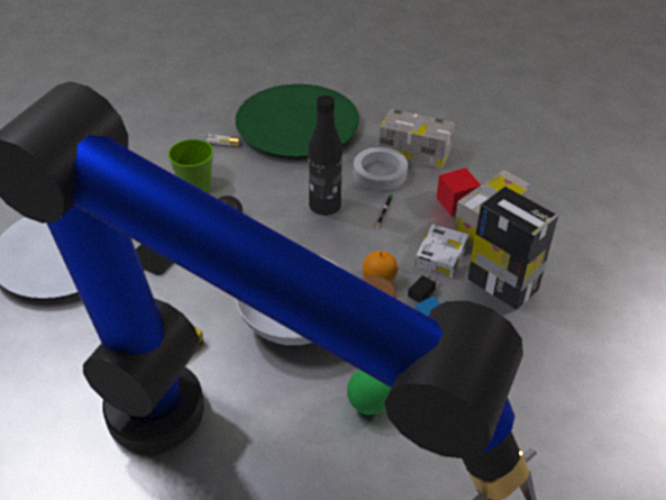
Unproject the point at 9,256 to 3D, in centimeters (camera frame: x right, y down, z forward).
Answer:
(-55.8, 1.2, 142.2)

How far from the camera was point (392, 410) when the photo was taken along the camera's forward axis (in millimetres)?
834

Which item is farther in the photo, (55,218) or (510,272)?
(510,272)

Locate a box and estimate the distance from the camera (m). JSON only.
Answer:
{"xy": [417, 137], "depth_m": 1.597}

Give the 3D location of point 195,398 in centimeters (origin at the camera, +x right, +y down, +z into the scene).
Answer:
(-19.6, 21.2, 118.6)

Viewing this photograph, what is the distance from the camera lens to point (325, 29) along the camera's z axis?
79.26 inches

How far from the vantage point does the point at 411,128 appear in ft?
5.269

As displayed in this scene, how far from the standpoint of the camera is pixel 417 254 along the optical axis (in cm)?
141.4

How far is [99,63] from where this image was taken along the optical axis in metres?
1.895

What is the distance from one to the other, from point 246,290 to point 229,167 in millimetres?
810

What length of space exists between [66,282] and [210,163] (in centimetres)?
33.8

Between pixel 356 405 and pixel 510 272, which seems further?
pixel 510 272

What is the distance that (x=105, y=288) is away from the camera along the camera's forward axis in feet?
3.234

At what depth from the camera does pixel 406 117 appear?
5.357 ft

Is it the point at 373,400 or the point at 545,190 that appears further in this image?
the point at 545,190

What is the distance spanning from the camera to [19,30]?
1999 millimetres

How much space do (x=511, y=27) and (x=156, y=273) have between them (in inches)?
44.25

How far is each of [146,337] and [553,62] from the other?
1.258m
